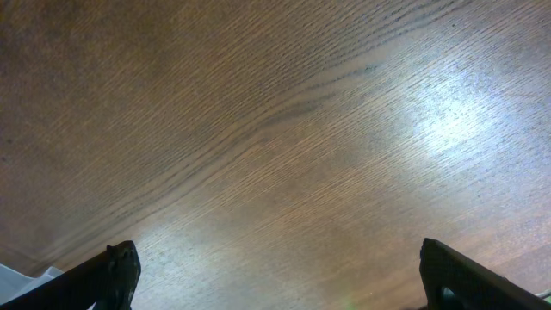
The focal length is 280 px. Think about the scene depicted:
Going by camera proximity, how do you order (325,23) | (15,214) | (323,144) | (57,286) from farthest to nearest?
(15,214) > (323,144) > (325,23) > (57,286)

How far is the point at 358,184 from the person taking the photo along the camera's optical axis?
0.819 feet

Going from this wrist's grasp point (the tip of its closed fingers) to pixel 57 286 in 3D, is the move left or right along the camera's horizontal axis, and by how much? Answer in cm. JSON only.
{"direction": "left", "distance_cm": 5.3}

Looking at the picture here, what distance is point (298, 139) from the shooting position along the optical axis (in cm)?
22.6

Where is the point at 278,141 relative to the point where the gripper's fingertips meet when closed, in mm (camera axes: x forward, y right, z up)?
(131, 5, 45)

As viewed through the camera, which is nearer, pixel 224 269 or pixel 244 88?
pixel 244 88

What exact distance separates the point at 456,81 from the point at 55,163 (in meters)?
0.324

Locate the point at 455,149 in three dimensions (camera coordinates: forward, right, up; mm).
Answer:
(236, 156, 4)

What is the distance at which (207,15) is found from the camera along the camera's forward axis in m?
0.180

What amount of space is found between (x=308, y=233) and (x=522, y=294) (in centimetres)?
22.1

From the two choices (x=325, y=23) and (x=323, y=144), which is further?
(x=323, y=144)

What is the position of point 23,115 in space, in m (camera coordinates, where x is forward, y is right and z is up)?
(0.208, -0.187, 0.029)

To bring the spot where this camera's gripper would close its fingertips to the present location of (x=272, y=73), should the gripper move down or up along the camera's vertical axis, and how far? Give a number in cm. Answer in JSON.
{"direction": "up", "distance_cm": 9.2}

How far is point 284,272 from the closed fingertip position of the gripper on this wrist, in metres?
0.230

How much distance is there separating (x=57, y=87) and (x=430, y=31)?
266 millimetres

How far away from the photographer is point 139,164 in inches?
9.12

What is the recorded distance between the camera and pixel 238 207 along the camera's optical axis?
10.15 inches

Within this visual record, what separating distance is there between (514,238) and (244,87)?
0.320 m

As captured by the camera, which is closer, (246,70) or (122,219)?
(246,70)

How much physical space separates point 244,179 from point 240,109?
6.4 centimetres

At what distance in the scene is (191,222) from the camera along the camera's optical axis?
264 mm

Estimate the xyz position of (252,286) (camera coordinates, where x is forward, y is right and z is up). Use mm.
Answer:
(312, -23, -149)

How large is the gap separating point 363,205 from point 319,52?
14.7cm

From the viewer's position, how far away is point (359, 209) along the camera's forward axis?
264mm

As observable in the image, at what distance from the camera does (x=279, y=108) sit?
213mm

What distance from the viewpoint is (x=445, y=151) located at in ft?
0.775

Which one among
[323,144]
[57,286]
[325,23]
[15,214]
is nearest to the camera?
[57,286]
